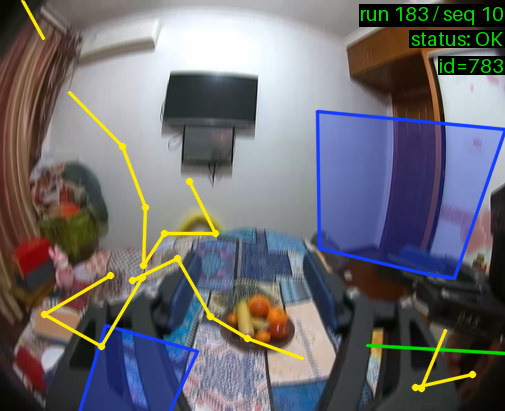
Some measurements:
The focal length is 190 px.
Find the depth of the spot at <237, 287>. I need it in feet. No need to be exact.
It's 2 ft away.
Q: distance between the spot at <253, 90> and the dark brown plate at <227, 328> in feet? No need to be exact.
Close to 5 ft.
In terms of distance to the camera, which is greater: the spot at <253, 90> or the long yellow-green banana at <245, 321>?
The spot at <253, 90>, by depth.
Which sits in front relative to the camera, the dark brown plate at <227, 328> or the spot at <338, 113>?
The dark brown plate at <227, 328> is closer to the camera.
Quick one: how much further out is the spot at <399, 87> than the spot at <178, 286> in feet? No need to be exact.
I'd say 4 ft.
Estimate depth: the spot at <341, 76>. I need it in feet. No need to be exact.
Roughly 5 ft from the viewpoint.
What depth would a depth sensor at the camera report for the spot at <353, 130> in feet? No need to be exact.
Approximately 6 ft.
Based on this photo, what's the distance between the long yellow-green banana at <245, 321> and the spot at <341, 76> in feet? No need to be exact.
Estimated: 7 ft.
